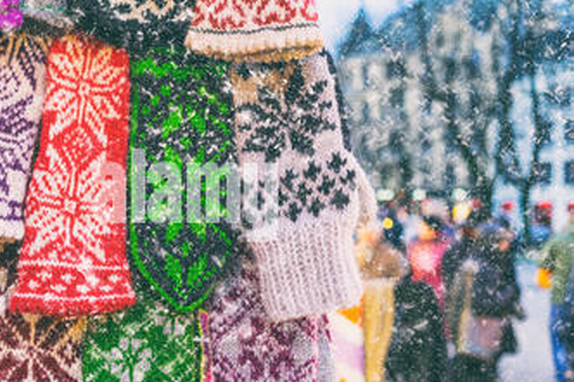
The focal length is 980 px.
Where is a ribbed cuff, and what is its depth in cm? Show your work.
Pixel: (308, 272)
Opposite edges: (261, 286), (353, 258)
Span in pixels = sqrt((353 - 261)**2 + (286 - 258)**2) = 96 px
Physical span ~ 8.1 cm
Depth = focal length * physical span / span in pixels = 980 * 8.1 / 96 = 82.7 cm
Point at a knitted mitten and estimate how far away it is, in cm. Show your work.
Pixel: (80, 187)
Opposite edges: (70, 315), (90, 38)
Span in pixels = sqrt((90 - 70)**2 + (315 - 38)**2) = 278 px
Physical span ~ 23.5 cm
Depth = focal length * physical span / span in pixels = 980 * 23.5 / 278 = 82.8 cm
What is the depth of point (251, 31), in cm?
81.1
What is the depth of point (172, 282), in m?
0.827
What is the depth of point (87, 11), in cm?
82.0
